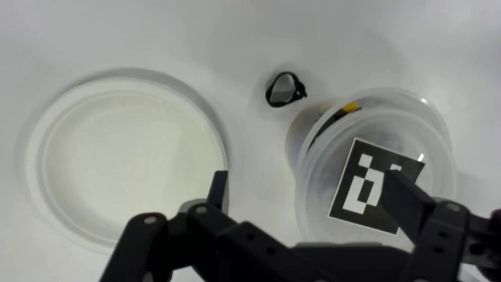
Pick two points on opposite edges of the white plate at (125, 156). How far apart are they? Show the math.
Physical span ≈ 14.6 cm
Edge pixels: (34, 203), (201, 105)
Span in the image = √((201 − 34)² + (203 − 105)²) = 194 px
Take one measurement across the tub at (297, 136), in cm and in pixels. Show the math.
Physical span ≈ 11.1 cm
Edge pixels: (295, 184), (453, 160)
Span in the image = √((453 − 295)² + (184 − 160)²) = 160 px
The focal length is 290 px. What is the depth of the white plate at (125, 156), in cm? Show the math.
Distance from the camera = focal length × physical span / span in the image = 290 × 14.6 / 194 = 21.8 cm
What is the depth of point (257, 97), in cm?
24.4
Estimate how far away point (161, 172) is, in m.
0.24
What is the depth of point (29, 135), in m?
0.22
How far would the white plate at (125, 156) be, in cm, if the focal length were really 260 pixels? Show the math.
Distance from the camera = focal length × physical span / span in the image = 260 × 14.6 / 194 = 19.6 cm
